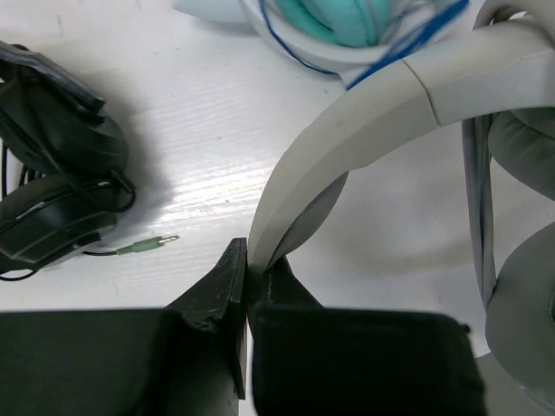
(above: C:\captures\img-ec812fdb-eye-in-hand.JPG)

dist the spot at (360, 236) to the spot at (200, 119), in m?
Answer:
0.151 m
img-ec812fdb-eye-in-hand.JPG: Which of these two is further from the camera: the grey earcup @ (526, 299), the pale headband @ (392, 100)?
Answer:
the grey earcup
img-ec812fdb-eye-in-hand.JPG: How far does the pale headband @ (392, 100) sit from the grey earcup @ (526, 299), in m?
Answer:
0.131 m
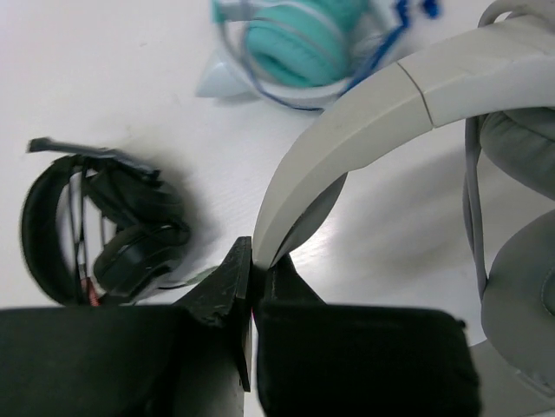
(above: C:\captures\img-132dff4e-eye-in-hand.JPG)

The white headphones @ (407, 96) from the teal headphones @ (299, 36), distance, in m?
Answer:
0.203 m
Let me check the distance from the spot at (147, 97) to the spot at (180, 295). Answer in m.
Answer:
0.216 m
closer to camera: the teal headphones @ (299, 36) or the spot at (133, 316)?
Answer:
the spot at (133, 316)
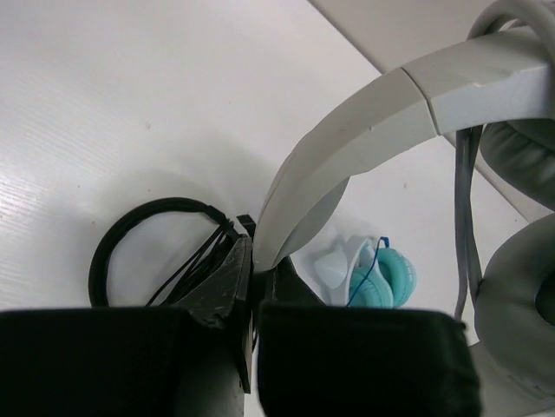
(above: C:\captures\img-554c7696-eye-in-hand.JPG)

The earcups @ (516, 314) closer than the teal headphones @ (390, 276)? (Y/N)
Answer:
Y
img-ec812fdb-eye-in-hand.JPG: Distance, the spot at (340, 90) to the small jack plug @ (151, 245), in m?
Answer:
0.188 m
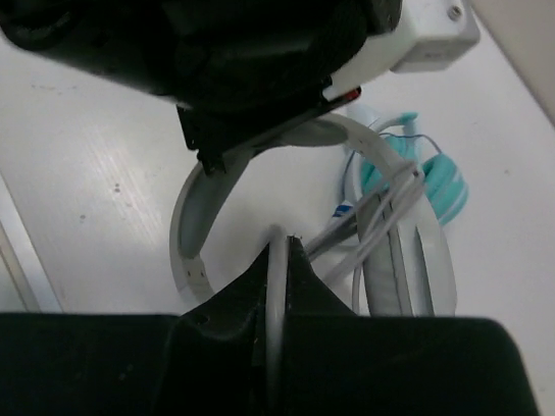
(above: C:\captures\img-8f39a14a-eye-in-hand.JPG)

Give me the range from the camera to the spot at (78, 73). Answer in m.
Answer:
0.421 m
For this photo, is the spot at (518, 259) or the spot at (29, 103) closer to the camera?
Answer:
the spot at (29, 103)
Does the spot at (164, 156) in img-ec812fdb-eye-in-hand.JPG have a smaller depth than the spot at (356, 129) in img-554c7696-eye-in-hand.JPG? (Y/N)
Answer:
N
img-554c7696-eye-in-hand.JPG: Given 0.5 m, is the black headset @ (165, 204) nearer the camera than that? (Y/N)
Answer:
Y
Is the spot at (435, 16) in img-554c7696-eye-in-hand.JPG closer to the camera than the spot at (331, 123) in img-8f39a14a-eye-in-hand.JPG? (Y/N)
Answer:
N
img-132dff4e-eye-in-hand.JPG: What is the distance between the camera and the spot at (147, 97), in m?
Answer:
0.373 m
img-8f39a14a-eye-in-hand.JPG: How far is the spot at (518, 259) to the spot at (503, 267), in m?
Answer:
0.030 m
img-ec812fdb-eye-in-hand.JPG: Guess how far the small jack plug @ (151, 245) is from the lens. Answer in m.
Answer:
0.277 m
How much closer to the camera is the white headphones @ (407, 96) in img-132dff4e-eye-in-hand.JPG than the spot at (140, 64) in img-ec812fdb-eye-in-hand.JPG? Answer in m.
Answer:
0.193 m
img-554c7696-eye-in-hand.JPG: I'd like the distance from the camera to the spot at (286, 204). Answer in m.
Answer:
0.099 m
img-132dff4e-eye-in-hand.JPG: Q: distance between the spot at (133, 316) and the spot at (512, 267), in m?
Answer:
0.192 m
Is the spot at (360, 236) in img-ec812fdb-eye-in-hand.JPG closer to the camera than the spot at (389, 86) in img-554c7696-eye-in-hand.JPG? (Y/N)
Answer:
N
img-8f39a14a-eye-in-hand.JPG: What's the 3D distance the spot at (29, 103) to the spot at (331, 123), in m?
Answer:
0.313 m
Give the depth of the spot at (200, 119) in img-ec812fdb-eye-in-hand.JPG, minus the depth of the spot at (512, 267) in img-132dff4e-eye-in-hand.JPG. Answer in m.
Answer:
0.101 m
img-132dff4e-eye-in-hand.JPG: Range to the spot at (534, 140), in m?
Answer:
0.093 m
